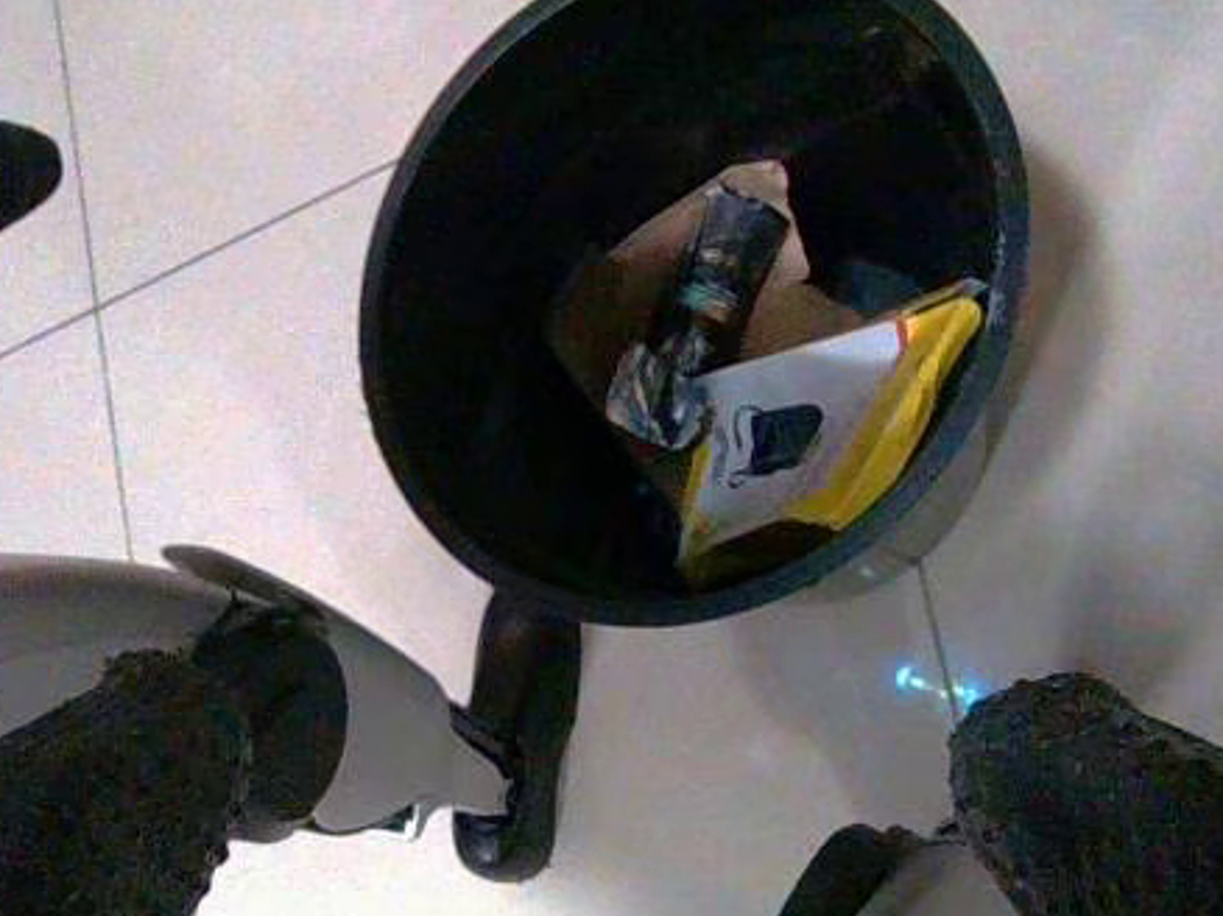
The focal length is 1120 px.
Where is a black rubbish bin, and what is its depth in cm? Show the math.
Pixel: (660, 71)
Endpoints: (364, 289), (1020, 289)
Span in the image = 1020 - 364 = 656 px
Real span ≈ 25.4 cm
Depth = focal length * real span / span in the image = 1120 * 25.4 / 656 = 43.4 cm
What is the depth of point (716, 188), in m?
0.537
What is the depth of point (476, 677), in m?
0.687
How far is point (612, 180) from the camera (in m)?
0.534
